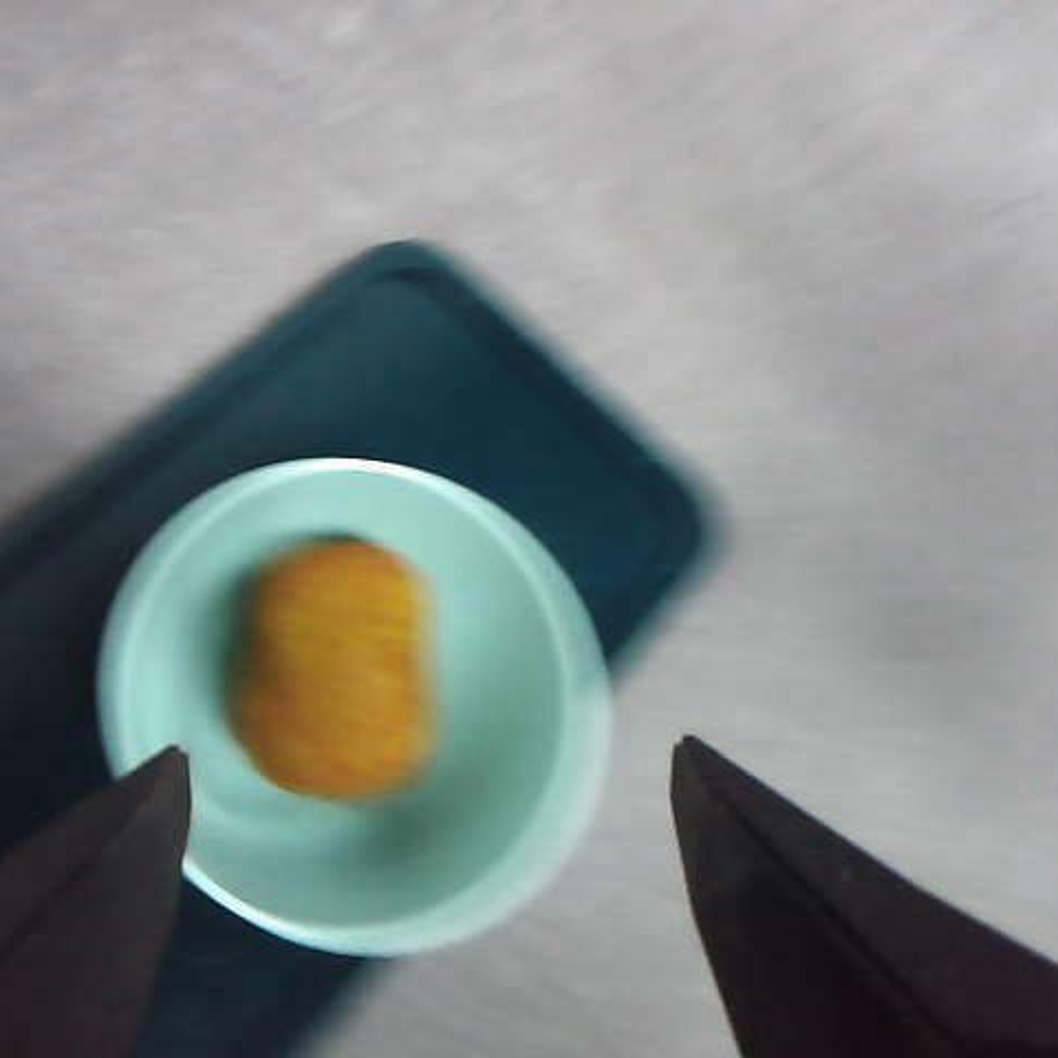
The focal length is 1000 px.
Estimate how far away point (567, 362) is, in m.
0.37
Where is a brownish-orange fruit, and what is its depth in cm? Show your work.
Location: (331, 664)
Opposite edges: (330, 538), (330, 799)
Span in the image = 799 − 538 = 261 px
Actual span ≈ 7.2 cm
Distance = focal length × actual span ÷ span in the image = 1000 × 7.2 ÷ 261 = 27.6 cm
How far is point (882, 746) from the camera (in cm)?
34.4
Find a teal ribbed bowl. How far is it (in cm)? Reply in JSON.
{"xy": [510, 860], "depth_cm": 25.6}
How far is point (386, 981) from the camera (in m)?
0.28
